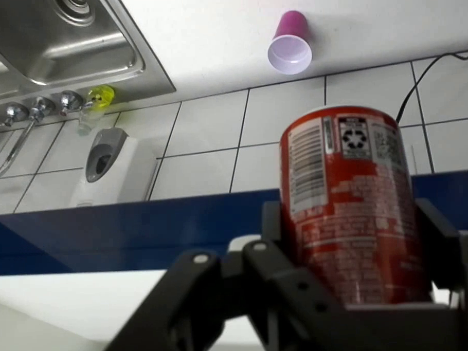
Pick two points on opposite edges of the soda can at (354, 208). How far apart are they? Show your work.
Physical size ≈ 5.1 cm
Edge pixels: (282, 222), (412, 197)
Size in pixels = √((412 − 282)² + (222 − 197)²) = 132 px
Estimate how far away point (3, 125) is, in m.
1.178
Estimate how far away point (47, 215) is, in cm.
40.4
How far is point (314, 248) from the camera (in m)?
0.132
